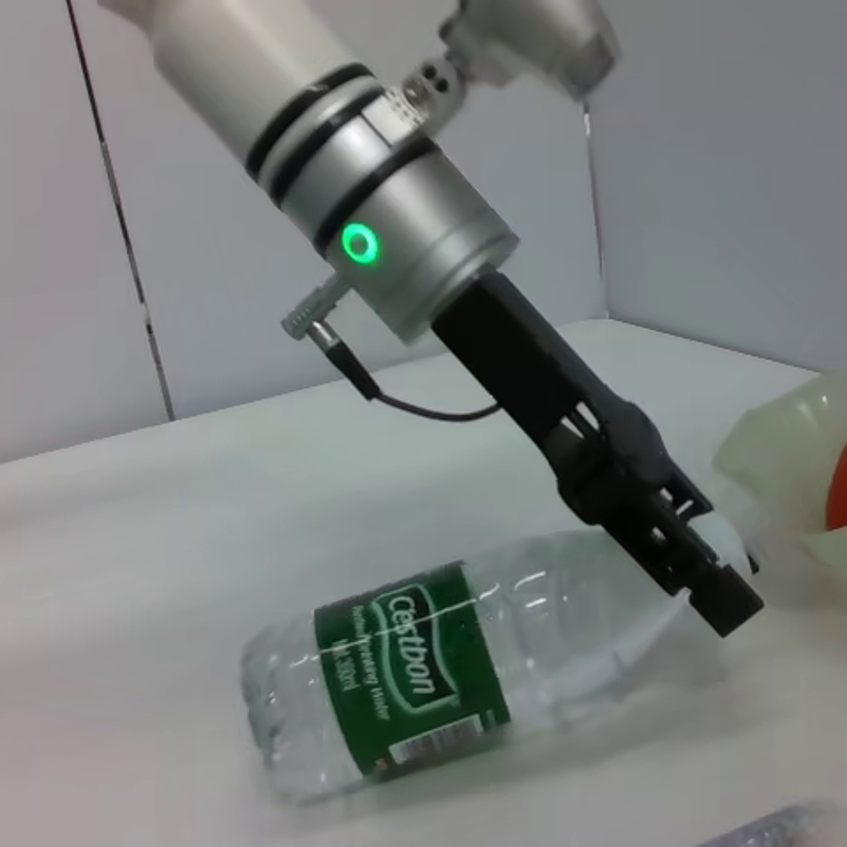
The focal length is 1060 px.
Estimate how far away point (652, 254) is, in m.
0.899
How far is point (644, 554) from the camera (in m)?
0.357
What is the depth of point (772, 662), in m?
0.415
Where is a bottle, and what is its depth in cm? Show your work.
Location: (505, 643)
Endpoints: (251, 725), (663, 593)
Span in pixels = sqrt((663 - 251)^2 + (725 - 593)^2) = 433 px
Real span ≈ 14.8 cm
Depth = focal length * real span / span in pixels = 1060 * 14.8 / 433 = 36.2 cm
